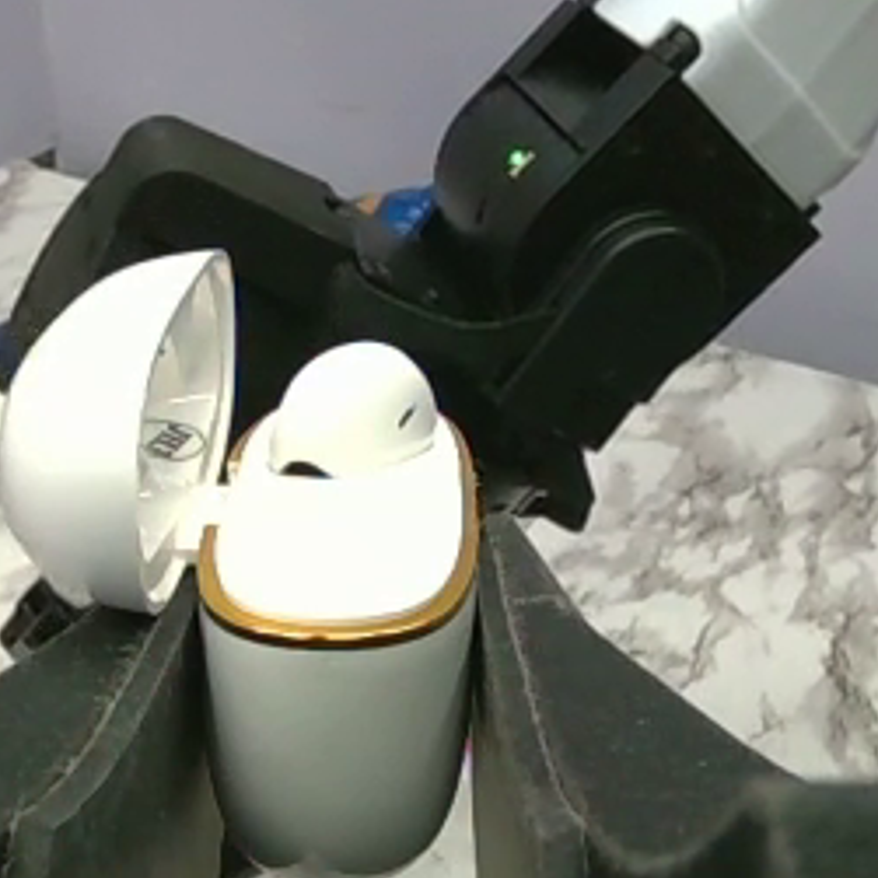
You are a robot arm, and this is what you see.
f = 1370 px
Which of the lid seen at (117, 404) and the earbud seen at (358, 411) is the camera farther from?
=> the earbud
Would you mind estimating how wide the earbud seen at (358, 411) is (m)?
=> approx. 0.015 meters
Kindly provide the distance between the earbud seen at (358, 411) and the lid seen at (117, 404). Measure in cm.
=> approx. 2.9 centimeters
